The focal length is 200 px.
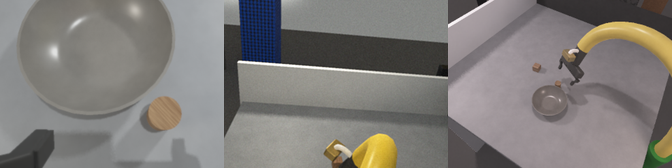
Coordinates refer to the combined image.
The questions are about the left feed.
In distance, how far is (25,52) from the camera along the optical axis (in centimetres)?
21.7

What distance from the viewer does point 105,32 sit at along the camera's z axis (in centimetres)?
24.6

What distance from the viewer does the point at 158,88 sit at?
0.23 meters

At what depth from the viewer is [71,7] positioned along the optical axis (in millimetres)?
244

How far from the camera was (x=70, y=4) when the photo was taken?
243mm

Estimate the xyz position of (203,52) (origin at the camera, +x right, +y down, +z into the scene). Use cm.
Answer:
(11.2, -3.9, 22.9)

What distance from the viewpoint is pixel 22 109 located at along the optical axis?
239mm

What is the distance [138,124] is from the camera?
0.22 metres

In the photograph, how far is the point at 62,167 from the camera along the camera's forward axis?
21.9cm

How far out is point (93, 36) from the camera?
0.808 ft
